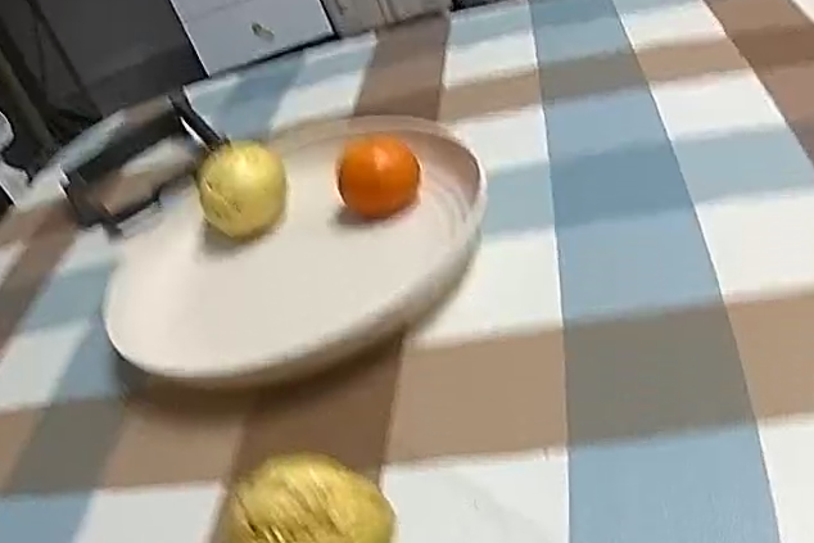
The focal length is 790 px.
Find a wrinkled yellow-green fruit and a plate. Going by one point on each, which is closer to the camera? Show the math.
Wrinkled yellow-green fruit: pixel (312, 526), depth ≈ 24.2 cm
Plate: pixel (198, 306), depth ≈ 43.4 cm
Compare the depths: 24.2 < 43.4
Answer: wrinkled yellow-green fruit
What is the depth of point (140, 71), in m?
2.677
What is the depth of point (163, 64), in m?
2.622
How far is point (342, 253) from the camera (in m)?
0.421
